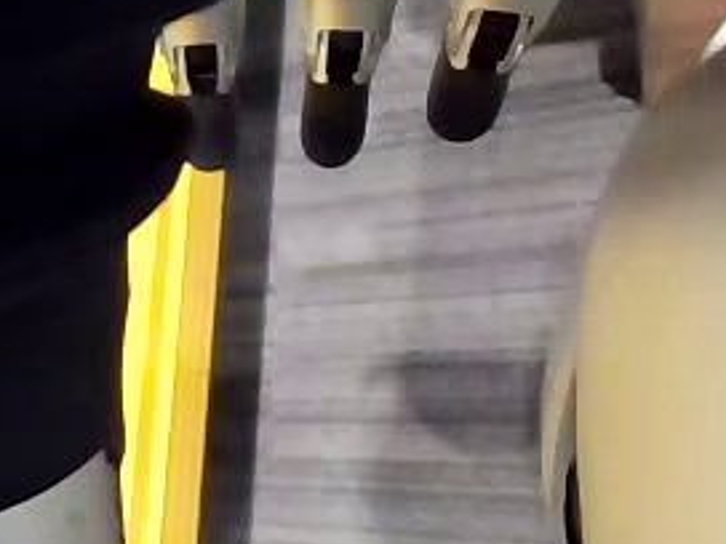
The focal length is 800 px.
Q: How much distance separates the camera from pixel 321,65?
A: About 17.3 cm
